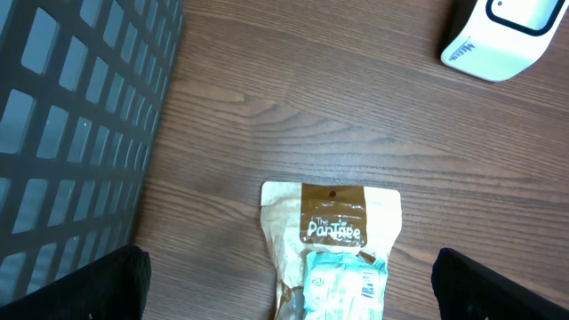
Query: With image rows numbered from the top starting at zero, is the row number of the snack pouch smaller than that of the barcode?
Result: Yes
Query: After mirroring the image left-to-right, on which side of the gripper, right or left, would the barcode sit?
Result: Left
